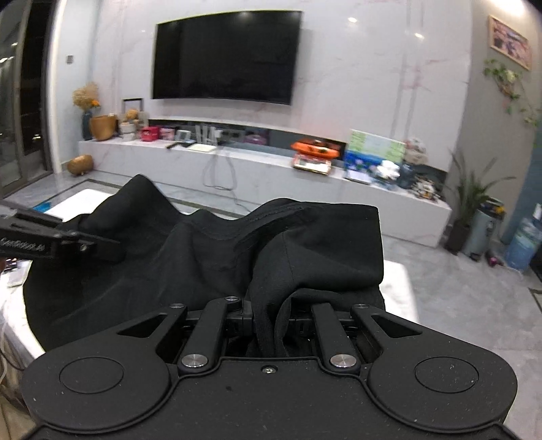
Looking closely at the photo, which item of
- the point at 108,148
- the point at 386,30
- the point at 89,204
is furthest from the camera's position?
the point at 108,148

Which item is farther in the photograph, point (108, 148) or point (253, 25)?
point (108, 148)

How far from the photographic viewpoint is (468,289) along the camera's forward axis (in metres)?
1.105

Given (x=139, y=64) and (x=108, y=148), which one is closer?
(x=139, y=64)

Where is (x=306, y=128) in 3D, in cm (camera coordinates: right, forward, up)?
(24.0, 161.7, 67.0)

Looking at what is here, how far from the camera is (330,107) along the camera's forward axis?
1.492 meters

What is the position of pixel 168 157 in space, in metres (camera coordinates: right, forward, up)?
(-0.777, 1.743, 0.524)

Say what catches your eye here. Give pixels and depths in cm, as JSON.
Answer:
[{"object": "long white TV console", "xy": [257, 173], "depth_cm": 160.5}, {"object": "wall TV", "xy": [227, 58], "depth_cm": 140.3}]

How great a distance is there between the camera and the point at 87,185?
177.2cm

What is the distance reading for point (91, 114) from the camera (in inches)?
75.10

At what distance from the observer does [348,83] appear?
54.02 inches

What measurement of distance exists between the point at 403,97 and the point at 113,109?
251.9cm

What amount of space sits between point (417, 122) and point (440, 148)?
0.239m

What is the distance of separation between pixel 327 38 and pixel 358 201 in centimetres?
108.8

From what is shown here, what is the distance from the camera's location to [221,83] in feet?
4.960

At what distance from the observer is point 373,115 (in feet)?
4.676

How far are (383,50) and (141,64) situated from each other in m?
1.918

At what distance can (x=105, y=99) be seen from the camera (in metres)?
1.914
